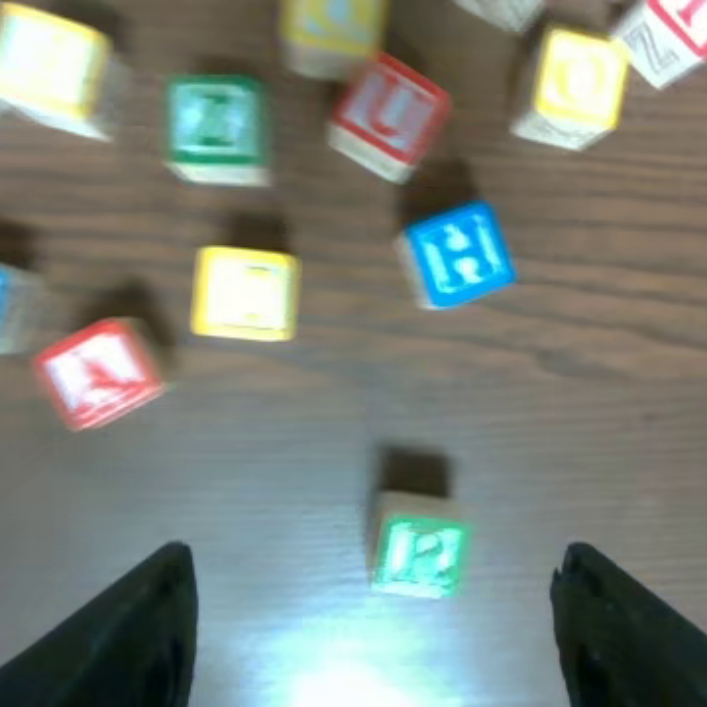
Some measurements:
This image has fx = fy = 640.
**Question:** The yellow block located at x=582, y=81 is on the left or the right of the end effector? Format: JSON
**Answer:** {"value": "right"}

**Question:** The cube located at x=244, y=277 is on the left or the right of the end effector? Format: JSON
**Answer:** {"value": "left"}

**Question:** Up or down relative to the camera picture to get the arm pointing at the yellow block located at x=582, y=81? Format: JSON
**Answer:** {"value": "up"}

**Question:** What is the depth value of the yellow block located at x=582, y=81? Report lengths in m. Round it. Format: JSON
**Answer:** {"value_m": 0.22}

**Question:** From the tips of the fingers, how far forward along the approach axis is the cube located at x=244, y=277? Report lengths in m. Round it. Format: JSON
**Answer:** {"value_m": 0.14}

